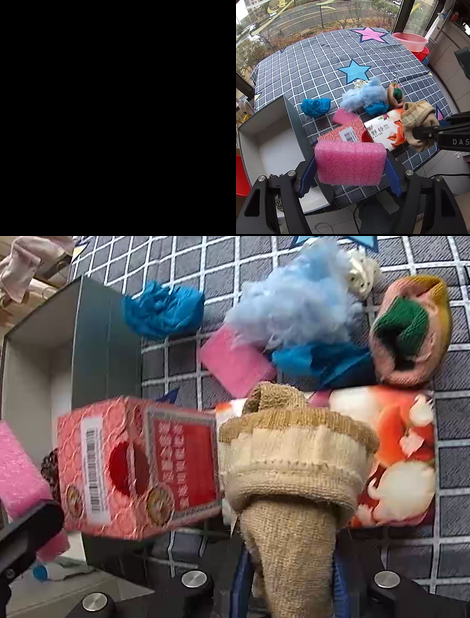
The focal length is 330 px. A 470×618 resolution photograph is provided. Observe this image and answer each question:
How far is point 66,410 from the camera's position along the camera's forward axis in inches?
16.89

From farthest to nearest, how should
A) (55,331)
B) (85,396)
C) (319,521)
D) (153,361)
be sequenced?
(55,331)
(153,361)
(85,396)
(319,521)

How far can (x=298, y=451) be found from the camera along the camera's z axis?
0.286ft

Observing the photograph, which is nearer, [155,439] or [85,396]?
[155,439]

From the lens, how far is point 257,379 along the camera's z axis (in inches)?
10.85

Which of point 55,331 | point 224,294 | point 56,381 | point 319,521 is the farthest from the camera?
point 56,381

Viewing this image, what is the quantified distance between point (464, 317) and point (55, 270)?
1.48 meters

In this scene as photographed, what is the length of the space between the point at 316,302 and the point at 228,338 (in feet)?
0.41

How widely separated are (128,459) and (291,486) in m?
0.11

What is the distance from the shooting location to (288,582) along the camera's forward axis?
0.269ft

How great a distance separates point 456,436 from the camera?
0.21 m

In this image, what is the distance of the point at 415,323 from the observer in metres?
0.16

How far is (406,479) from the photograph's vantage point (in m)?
0.18

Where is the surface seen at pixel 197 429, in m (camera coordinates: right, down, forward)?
(-0.026, 0.002, 0.227)

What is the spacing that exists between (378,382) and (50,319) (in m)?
0.39

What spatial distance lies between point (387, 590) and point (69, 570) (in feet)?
4.36

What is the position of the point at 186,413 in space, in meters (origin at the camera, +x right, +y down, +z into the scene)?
(-0.032, -0.009, 0.218)

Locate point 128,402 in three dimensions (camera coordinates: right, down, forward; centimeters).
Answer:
(-5.8, -1.3, 17.3)

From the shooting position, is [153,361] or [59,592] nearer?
[153,361]

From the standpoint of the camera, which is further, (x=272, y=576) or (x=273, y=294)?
(x=273, y=294)

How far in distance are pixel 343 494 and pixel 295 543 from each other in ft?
0.06

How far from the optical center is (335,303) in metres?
0.18

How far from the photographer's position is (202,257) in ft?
1.11
